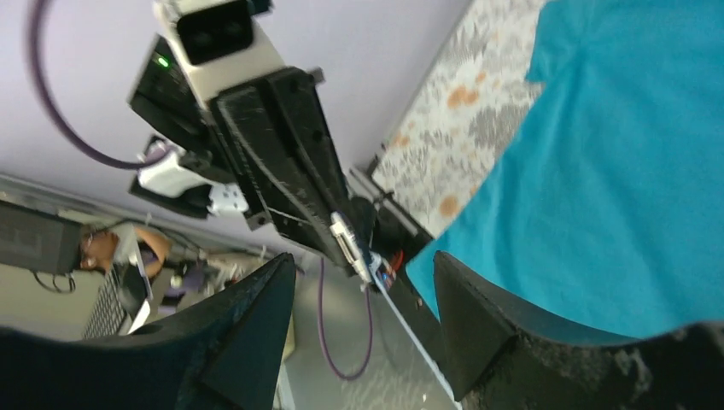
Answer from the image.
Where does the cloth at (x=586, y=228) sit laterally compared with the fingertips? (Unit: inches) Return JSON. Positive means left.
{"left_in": -9.9}
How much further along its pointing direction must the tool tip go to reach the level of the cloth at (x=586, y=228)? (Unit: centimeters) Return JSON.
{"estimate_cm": 16.8}
